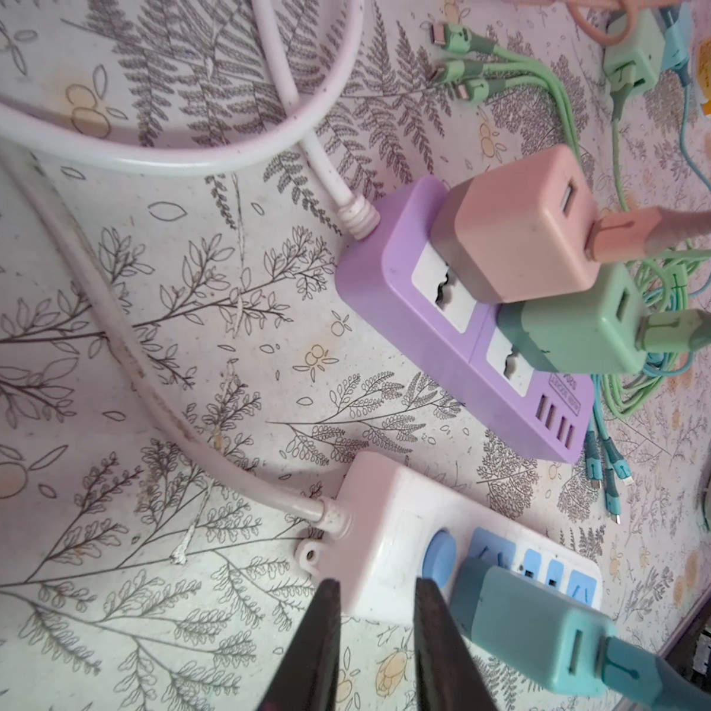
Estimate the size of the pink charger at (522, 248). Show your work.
Real size ≈ 4.4 cm
Edges: (493, 169), (540, 297)
Apparent size = √((540 - 493)² + (297 - 169)²) = 136 px
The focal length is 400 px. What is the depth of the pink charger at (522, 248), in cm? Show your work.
Distance from the camera = focal length · real size / apparent size = 400 · 4.4 / 136 = 12.9 cm
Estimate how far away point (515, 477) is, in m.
0.236
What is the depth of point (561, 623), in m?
0.131
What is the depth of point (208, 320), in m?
0.132
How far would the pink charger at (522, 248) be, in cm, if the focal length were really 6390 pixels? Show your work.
Distance from the camera = focal length · real size / apparent size = 6390 · 4.4 / 136 = 206.7 cm
